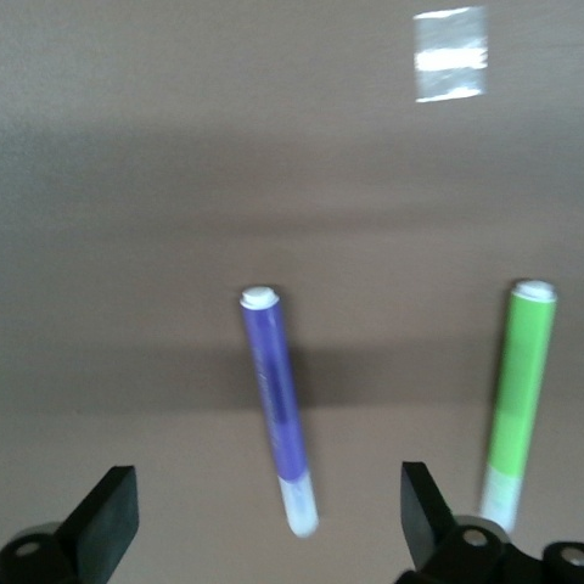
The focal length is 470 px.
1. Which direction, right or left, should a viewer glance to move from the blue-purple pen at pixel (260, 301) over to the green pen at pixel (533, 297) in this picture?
right
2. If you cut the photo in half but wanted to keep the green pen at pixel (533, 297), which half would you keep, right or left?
right
